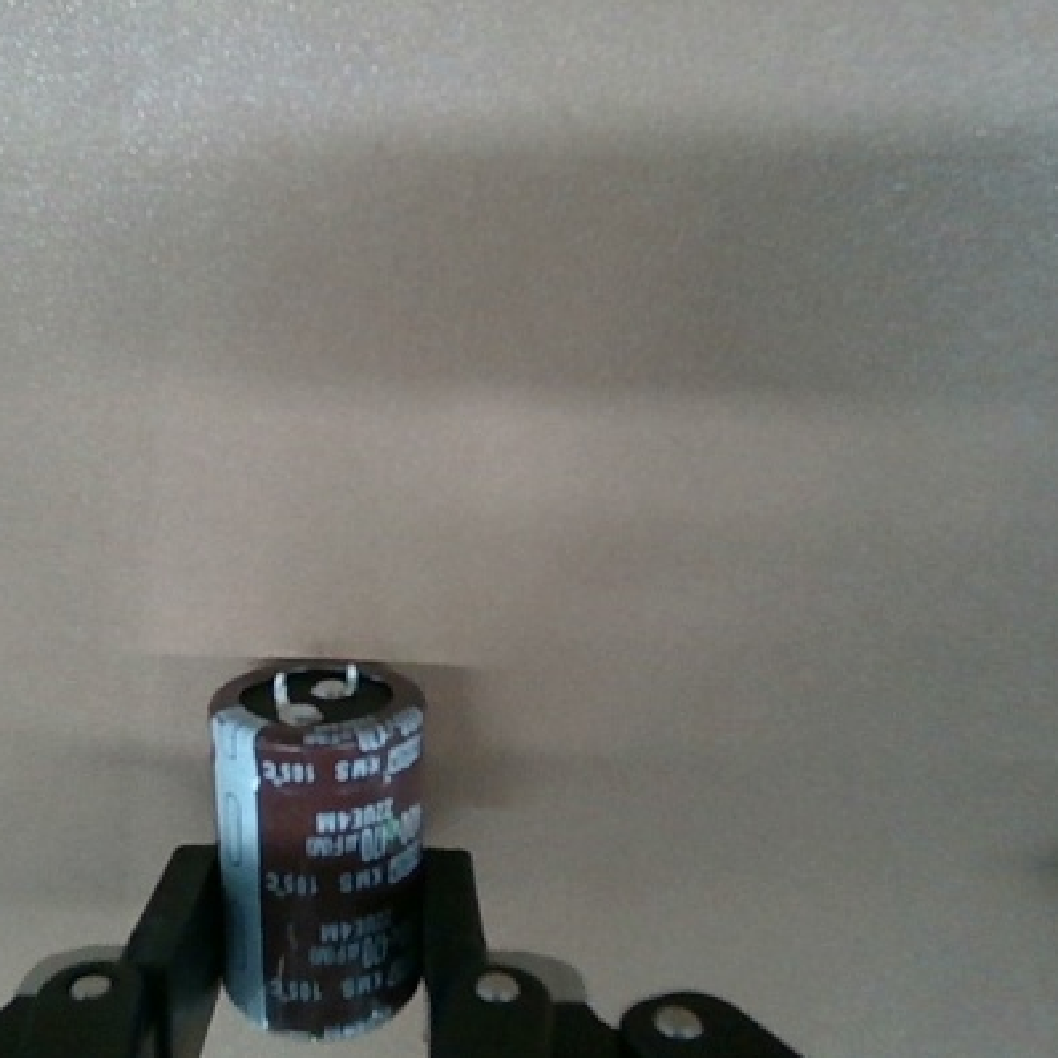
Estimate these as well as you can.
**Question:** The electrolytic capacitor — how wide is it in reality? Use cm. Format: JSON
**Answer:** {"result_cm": 2.8}

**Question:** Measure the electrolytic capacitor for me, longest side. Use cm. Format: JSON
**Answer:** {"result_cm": 5.1}

